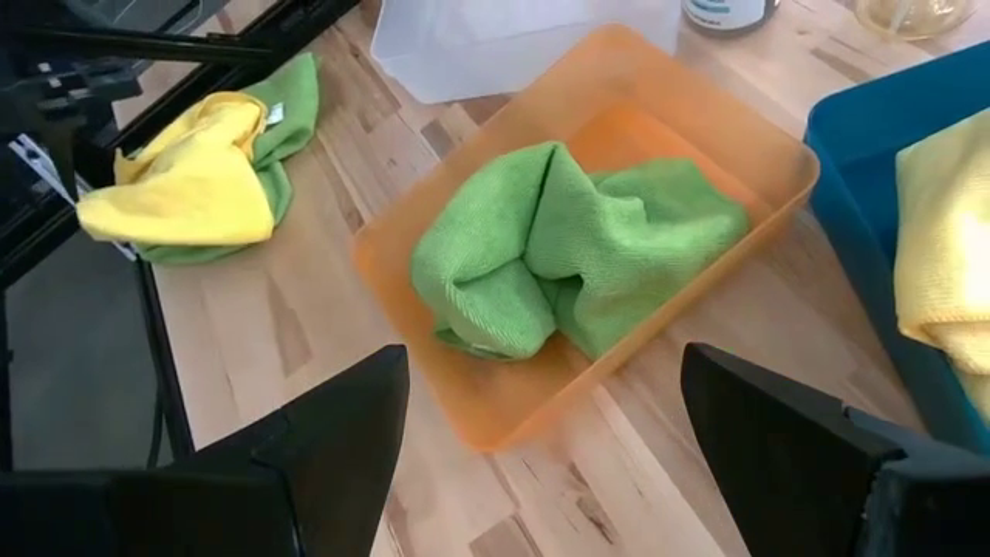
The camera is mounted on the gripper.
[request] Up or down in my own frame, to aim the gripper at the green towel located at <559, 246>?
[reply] down
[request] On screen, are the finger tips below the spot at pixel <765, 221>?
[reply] Yes.
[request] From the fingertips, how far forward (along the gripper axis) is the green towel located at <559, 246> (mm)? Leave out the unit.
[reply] 210
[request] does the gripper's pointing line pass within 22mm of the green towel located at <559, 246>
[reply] No.
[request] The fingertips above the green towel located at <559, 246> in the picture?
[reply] No.
